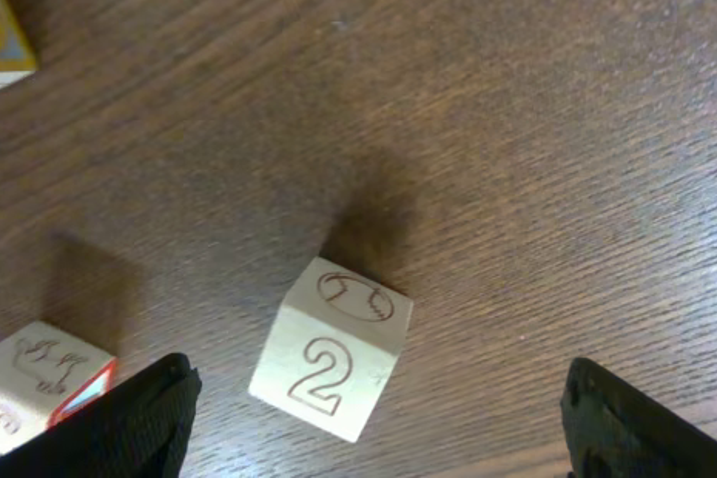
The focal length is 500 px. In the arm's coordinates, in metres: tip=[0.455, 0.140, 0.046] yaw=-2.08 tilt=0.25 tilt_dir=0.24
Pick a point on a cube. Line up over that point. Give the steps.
Cube: pixel (33, 380)
Spot straight below the gripper: (398, 308)
Gap right in the image ~ -0.109 m
Gap up in the image ~ -0.031 m
Image right, in the arm's axes = (cos(yaw), sin(yaw)) = (cos(-2.08), sin(-2.08)) = (-0.487, -0.873)
Image up, in the arm's axes = (-sin(yaw), cos(yaw)) = (0.873, -0.487)
Move = gap right * image right + gap up * image up = -0.109 * (-0.487, -0.873) + (-0.031) * (0.873, -0.487) = (0.026, 0.110) m
New position = tip + move = (0.455, 0.140) + (0.026, 0.110) = (0.481, 0.250) m
Distance to move = sqrt(0.026**2 + 0.110**2) = 0.113 m
Lined up before moving (within 0.02 m)? 0.113 >= 0.02, so no
